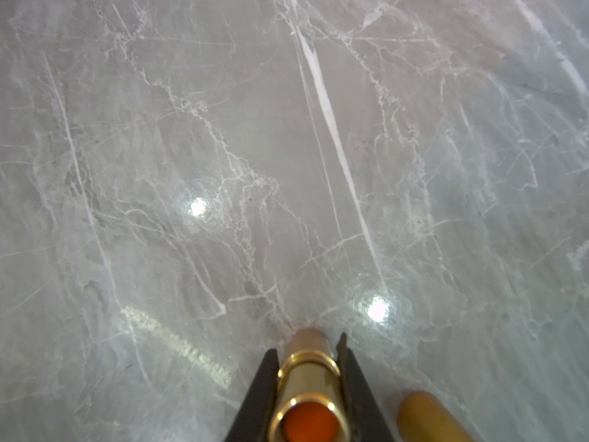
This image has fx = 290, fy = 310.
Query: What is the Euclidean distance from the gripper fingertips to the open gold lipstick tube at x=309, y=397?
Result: 40 millimetres.
